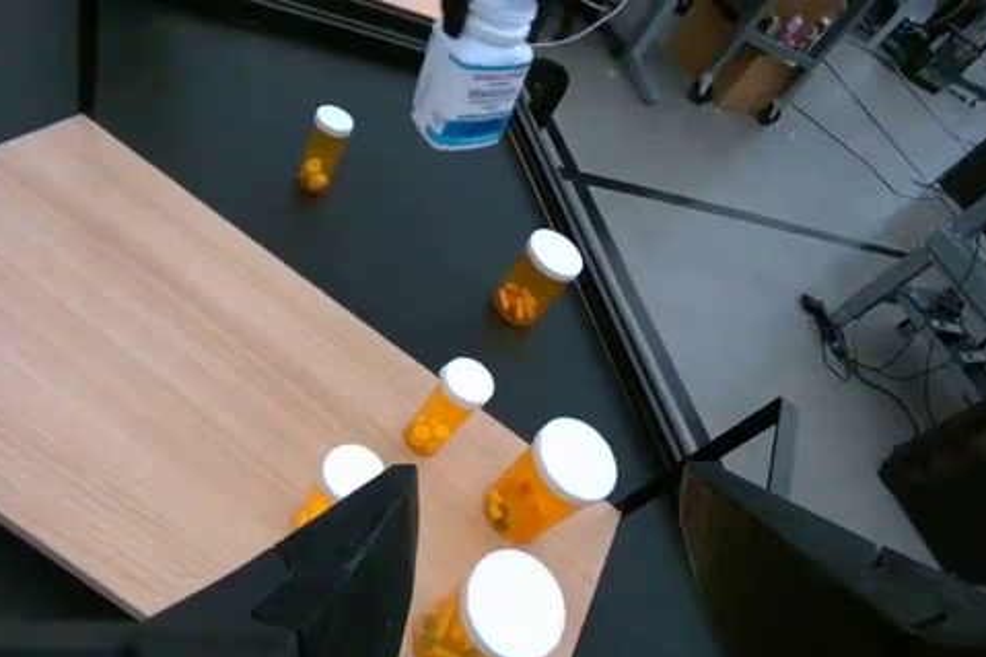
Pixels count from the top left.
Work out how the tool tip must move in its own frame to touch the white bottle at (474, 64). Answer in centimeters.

1.8 cm to the left; 8.4 cm up; 27.4 cm forward

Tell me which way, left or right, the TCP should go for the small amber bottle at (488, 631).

left

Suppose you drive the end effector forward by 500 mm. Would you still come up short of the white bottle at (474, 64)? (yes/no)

no

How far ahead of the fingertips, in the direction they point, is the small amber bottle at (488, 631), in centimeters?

10.7 cm

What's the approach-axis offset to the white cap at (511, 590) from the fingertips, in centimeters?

12.4 cm

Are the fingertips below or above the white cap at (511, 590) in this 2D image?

above

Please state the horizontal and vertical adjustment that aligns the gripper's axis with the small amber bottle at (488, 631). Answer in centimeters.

1.0 cm to the left; 12.5 cm down

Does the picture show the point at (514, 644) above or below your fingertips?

below

